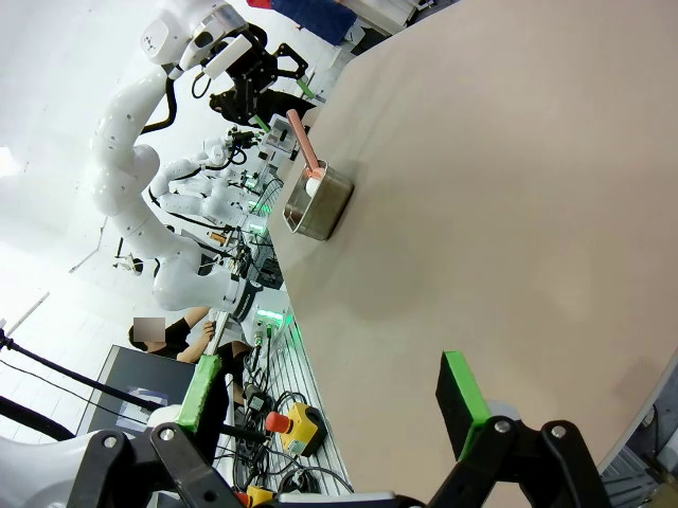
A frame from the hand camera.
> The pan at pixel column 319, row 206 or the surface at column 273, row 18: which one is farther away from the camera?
the surface at column 273, row 18
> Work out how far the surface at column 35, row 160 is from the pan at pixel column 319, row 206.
544.7 centimetres
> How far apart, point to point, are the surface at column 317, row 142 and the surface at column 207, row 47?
54.4 centimetres
